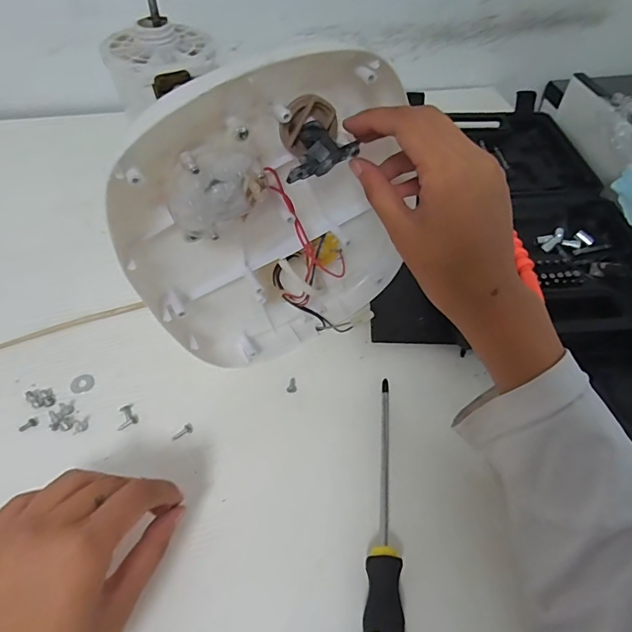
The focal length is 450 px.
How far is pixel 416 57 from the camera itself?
63.2cm

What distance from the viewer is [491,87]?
0.650m

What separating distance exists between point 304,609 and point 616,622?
0.169m

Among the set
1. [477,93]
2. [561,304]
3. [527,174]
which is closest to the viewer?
[561,304]

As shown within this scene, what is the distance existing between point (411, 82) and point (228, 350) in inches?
21.30

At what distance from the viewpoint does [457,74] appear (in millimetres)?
654

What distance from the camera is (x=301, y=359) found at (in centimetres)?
38.0

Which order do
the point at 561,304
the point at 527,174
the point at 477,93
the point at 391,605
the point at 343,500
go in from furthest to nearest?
1. the point at 477,93
2. the point at 527,174
3. the point at 561,304
4. the point at 343,500
5. the point at 391,605

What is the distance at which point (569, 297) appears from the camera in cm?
37.0

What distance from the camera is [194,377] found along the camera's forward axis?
0.372 meters

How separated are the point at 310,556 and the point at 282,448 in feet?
0.233

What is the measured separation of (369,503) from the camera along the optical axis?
309mm

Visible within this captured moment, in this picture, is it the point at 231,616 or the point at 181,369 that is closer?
the point at 231,616

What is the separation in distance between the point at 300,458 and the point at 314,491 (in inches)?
1.01

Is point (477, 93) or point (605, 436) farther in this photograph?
point (477, 93)

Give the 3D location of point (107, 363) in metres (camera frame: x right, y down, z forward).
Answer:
(-0.164, 0.037, 0.384)

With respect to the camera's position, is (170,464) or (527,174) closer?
(170,464)

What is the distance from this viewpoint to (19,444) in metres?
0.342

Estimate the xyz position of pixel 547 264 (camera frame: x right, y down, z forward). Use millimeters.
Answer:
(207, -46, 385)

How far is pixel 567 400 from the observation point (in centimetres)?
22.8

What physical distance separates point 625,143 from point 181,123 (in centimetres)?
43.8

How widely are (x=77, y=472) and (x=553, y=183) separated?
51.3cm

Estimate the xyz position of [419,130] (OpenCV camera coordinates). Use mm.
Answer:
(52, -94, 220)
